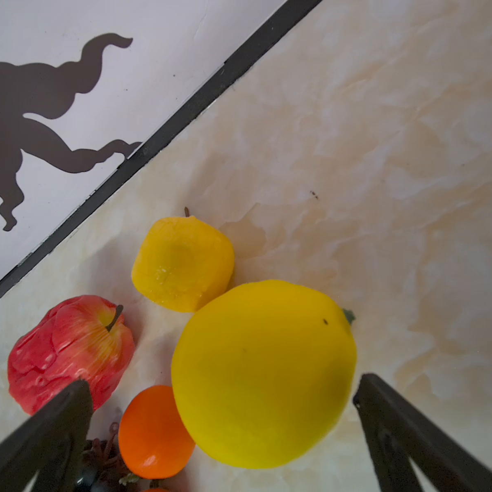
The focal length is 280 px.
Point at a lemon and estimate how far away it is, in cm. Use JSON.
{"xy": [262, 374], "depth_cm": 9.8}
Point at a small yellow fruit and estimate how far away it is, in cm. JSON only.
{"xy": [181, 264], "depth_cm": 13.8}
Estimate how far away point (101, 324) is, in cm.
18.1
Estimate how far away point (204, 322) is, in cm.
11.7
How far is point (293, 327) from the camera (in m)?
0.100
